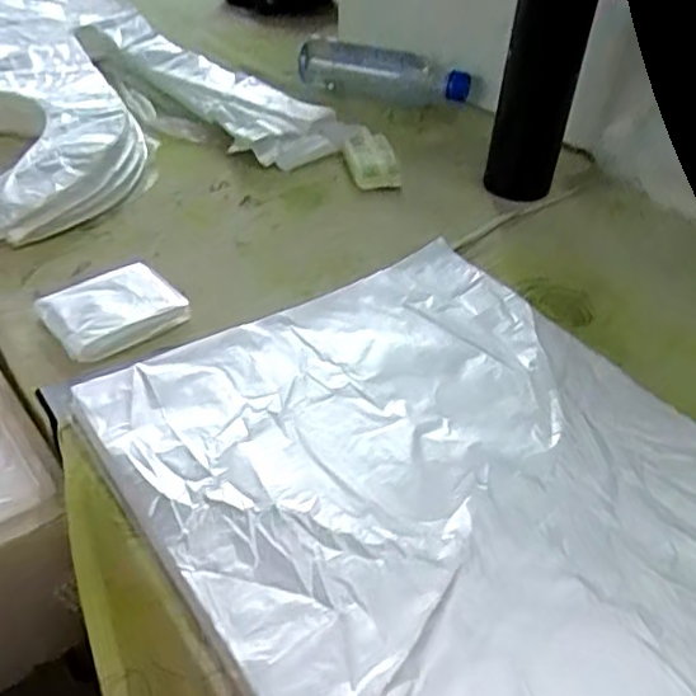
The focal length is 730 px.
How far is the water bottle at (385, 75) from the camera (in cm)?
87.8
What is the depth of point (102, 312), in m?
0.50
